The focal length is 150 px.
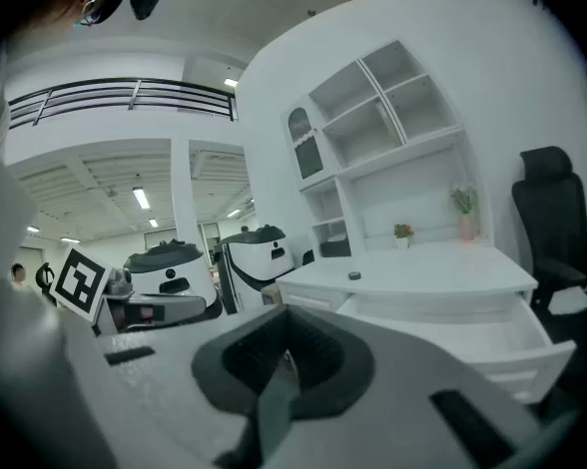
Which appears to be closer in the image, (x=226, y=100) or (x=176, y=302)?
(x=176, y=302)

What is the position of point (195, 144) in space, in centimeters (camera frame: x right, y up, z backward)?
(-122.9, 113.4, -150.8)

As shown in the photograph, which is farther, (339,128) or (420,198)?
(339,128)

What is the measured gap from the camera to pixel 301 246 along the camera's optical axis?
1.474 m

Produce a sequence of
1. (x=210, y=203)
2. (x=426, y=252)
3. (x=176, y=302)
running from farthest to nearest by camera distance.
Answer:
(x=210, y=203) > (x=426, y=252) > (x=176, y=302)

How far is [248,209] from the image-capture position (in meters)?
4.150

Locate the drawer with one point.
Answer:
(448,312)

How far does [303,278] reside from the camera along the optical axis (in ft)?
2.348

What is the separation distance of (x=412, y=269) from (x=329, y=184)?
69.1 centimetres

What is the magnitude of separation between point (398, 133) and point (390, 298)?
0.727 m

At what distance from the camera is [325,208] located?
118.3 cm

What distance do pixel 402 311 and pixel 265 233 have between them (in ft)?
3.390

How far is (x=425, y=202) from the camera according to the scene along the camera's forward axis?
703mm

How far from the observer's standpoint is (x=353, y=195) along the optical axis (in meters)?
0.966

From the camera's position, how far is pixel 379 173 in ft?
2.827

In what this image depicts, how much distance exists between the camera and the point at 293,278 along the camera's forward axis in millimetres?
747

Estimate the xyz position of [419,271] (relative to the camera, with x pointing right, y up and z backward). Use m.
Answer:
(0.455, -0.136, -0.443)

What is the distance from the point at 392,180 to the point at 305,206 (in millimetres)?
600

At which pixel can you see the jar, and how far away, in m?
[355, 274], 0.559 m
